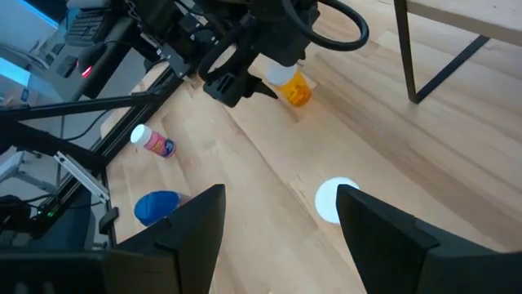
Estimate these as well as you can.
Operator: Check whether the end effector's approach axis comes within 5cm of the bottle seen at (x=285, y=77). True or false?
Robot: True.
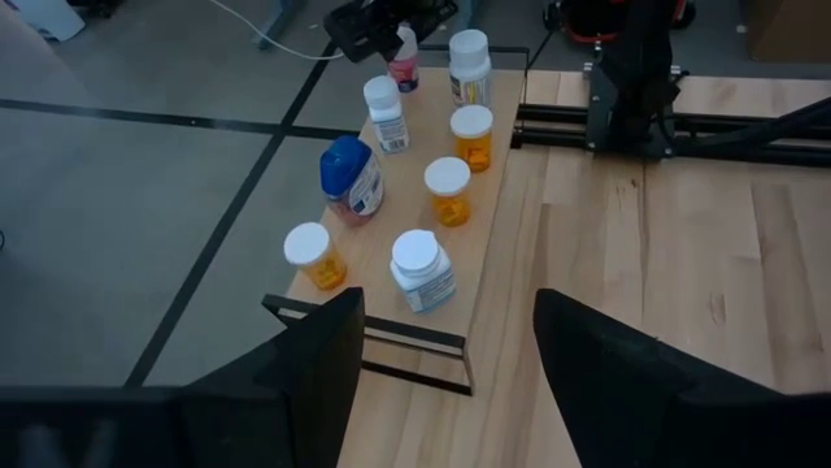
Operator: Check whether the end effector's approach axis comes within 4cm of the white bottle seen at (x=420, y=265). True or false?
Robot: False.
